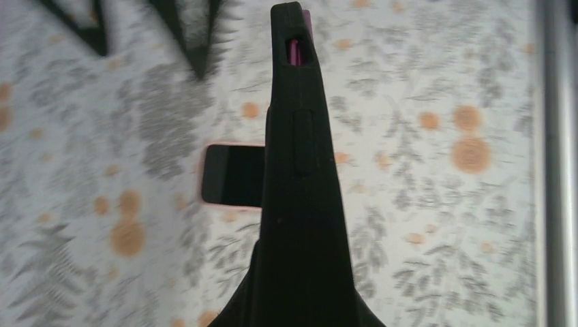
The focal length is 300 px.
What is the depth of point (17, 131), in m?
0.400
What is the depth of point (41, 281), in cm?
36.0
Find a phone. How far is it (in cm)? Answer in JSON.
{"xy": [234, 161], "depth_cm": 33.7}
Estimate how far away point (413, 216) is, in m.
0.310
